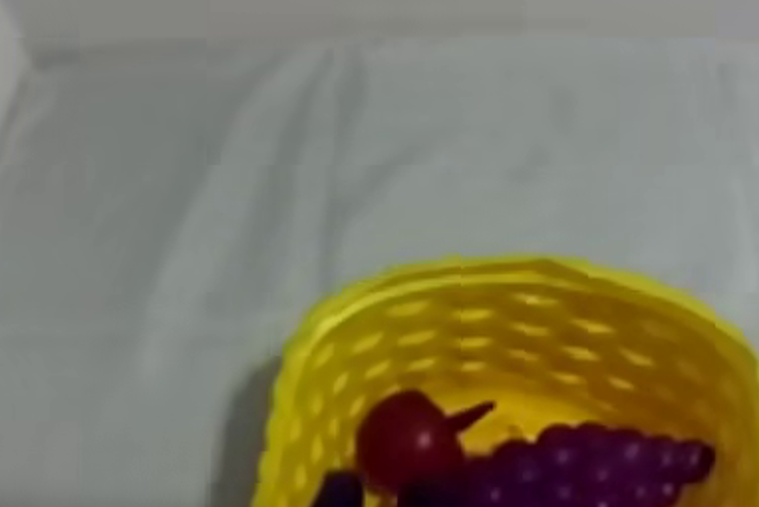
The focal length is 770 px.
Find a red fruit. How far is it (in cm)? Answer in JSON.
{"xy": [410, 448], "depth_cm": 32.5}
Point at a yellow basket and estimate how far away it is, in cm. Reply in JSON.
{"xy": [557, 337], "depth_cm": 32.7}
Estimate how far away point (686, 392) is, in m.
0.305
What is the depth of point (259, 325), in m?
0.404
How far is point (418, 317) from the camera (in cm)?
31.2
